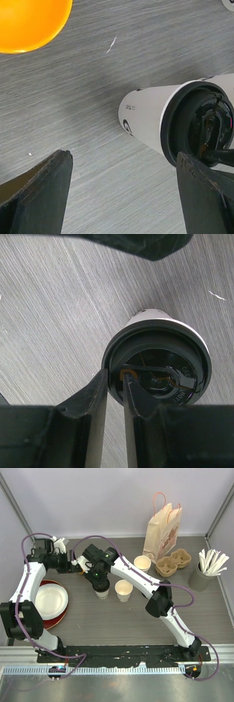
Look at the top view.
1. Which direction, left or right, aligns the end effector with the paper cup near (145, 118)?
right
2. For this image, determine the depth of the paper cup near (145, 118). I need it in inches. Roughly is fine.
10 inches
